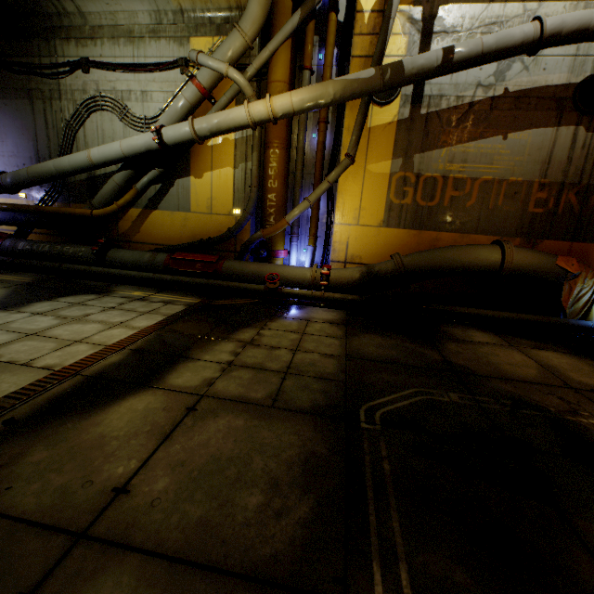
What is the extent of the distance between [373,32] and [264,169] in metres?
4.12

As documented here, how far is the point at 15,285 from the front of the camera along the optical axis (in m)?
6.79

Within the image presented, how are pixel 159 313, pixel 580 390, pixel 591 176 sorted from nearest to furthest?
pixel 580 390 → pixel 159 313 → pixel 591 176

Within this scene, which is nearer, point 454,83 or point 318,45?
point 454,83

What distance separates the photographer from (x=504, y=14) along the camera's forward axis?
6.73m

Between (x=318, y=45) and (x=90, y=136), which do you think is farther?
(x=90, y=136)

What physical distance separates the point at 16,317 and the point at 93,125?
689 cm

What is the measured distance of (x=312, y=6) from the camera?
7.00 meters

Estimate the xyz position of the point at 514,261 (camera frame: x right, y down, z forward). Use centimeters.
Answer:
(490, -80, 668)

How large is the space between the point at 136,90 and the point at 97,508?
10.3 m

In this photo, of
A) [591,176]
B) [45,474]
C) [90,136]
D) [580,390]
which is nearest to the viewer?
[45,474]

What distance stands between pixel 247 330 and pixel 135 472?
10.0ft

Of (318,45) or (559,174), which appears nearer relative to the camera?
(559,174)

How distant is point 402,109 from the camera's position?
24.5ft

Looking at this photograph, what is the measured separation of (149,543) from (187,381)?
1791mm

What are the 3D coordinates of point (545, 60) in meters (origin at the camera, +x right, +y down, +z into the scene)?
(5.68, -5.41, 6.80)

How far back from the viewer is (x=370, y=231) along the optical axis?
8.21m

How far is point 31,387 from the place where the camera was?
3.01 m

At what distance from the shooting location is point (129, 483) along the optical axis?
205 cm

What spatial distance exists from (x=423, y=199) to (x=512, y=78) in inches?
126

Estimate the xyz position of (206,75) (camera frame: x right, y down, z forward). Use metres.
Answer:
(-2.24, -5.48, 7.35)

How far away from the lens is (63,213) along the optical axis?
841 cm

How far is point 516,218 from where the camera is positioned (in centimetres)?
757
